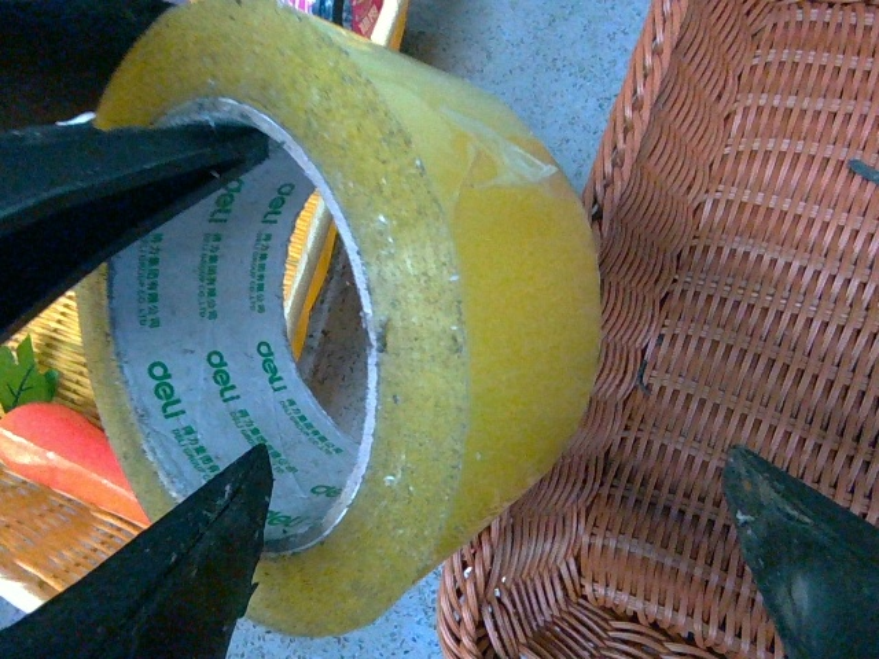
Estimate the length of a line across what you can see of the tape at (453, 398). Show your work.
True span ≈ 11.1 cm
Edge pixels: (109, 89), (514, 499)
Span in pixels = √((514 - 109)² + (499 - 89)²) = 576 px
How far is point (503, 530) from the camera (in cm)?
18.2
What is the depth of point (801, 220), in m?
0.216
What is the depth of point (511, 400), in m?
0.081
